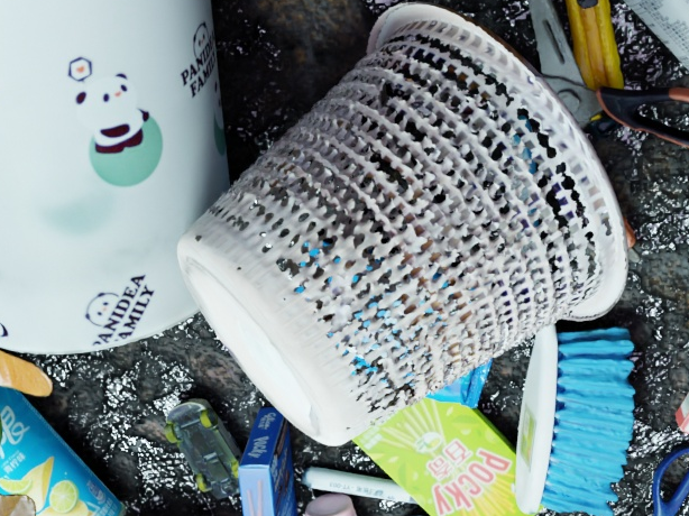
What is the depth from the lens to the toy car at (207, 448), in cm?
83.5
